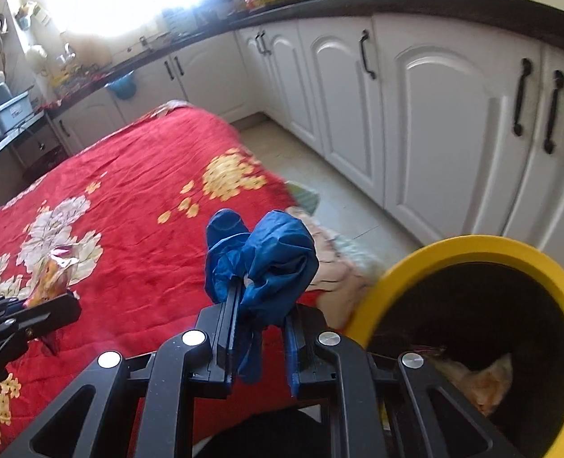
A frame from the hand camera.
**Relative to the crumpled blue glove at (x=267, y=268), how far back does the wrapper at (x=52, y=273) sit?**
About 3.7 cm

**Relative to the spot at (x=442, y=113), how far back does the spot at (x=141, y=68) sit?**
About 79.5 cm

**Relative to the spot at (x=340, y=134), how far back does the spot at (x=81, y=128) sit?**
About 37.1 cm

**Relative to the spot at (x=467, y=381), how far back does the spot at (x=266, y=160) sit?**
About 112.3 cm

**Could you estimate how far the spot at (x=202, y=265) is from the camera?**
About 21.3 cm

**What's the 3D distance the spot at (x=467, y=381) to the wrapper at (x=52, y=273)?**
About 45.9 cm

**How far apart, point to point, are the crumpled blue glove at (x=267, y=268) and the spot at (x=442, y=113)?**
About 53.0 cm

